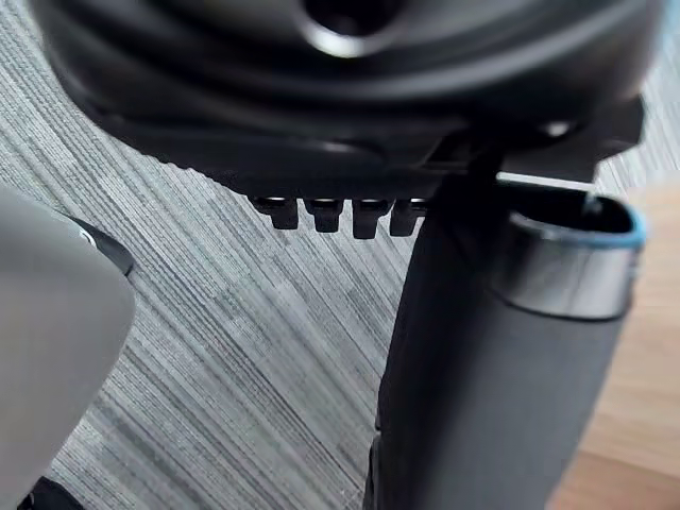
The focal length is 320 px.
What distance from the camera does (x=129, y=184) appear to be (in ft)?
1.67

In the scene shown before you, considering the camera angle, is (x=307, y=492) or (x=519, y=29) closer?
(x=519, y=29)

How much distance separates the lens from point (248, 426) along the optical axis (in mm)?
561

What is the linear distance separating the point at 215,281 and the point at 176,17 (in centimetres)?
56.9

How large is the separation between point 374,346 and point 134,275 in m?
0.47

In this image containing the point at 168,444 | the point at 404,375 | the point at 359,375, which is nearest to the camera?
the point at 404,375

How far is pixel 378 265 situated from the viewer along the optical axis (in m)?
0.72

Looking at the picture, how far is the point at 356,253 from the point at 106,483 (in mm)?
564

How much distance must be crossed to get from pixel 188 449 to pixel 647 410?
27.20 inches

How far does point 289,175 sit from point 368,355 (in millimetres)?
654

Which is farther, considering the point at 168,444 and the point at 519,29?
the point at 168,444

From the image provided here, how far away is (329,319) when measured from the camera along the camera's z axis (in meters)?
0.65

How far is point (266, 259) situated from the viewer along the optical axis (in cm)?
60.2

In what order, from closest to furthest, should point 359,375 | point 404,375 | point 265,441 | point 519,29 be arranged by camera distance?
point 519,29 < point 404,375 < point 265,441 < point 359,375

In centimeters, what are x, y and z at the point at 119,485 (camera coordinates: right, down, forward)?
(-35.2, 32.1, 46.9)

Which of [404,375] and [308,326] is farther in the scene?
[308,326]

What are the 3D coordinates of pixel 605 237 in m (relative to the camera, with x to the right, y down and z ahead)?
(0.032, -0.004, 0.040)

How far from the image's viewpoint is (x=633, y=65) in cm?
4.0

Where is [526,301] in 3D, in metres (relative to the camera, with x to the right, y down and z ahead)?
(0.023, 0.004, 0.043)

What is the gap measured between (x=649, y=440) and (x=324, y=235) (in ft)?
2.04

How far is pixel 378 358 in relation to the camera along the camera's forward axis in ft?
2.29

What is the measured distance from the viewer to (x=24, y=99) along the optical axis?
45.2 cm

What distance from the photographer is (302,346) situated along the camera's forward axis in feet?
2.03
